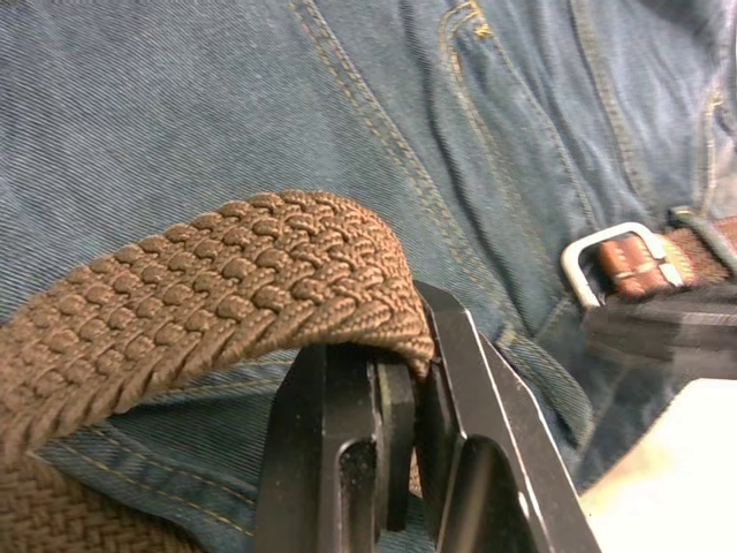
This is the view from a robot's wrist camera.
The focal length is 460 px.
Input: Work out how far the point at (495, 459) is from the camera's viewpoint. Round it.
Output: ~2 in
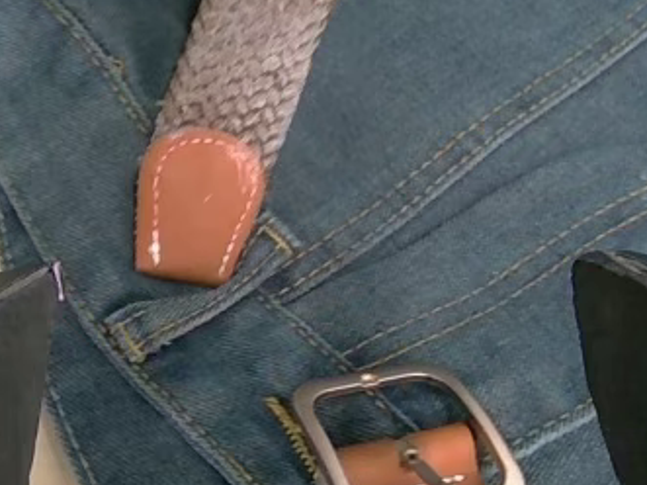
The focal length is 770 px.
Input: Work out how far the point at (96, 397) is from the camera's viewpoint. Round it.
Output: ~7 in
